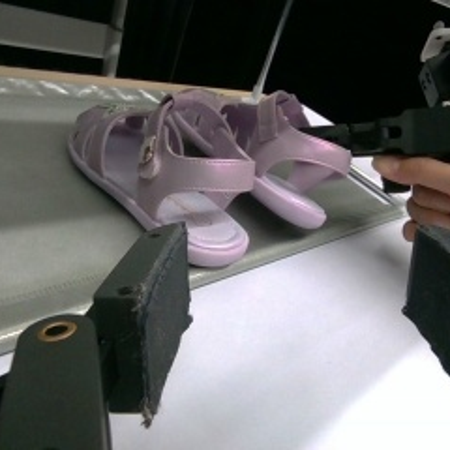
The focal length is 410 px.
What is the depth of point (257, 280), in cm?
25.6
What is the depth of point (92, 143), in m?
0.27
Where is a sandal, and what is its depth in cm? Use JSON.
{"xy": [175, 186], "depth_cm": 21.6}
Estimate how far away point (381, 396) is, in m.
0.21
